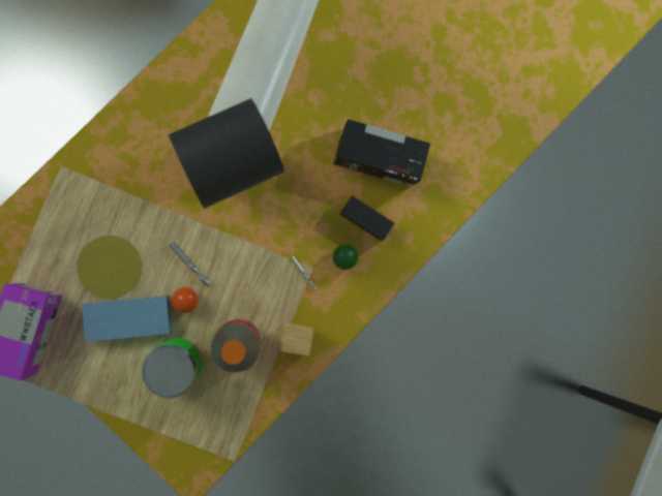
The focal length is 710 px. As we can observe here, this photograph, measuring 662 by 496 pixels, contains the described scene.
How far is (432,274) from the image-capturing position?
78.48 inches

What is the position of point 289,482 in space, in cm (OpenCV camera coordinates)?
(-11.4, 63.8, 193.6)

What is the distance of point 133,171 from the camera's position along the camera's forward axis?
3.577 feet

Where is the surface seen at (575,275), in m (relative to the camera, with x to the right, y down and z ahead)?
(0.698, 0.078, 2.031)

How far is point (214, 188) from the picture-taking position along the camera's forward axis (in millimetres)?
580

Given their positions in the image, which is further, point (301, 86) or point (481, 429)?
point (481, 429)

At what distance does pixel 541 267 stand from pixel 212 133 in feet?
5.295

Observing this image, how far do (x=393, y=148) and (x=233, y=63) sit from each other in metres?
0.467

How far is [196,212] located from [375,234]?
279 millimetres

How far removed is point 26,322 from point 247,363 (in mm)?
320

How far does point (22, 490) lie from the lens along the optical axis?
6.145 ft

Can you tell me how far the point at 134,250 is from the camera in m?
1.080

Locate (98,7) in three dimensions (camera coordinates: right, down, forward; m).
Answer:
(-0.633, -0.655, 1.938)

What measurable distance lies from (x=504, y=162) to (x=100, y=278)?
0.656 meters

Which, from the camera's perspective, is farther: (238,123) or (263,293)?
(263,293)

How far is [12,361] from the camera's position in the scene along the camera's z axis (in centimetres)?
98.9

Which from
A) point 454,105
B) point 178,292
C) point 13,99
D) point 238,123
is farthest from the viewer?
point 13,99

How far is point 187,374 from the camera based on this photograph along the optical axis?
976mm

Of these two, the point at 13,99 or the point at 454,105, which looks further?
the point at 13,99

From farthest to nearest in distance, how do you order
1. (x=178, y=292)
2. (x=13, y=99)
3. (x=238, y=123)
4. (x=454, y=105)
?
(x=13, y=99) → (x=454, y=105) → (x=178, y=292) → (x=238, y=123)

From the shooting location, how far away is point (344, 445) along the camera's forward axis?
1954 mm

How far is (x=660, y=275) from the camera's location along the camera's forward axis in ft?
6.737

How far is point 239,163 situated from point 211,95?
567 millimetres
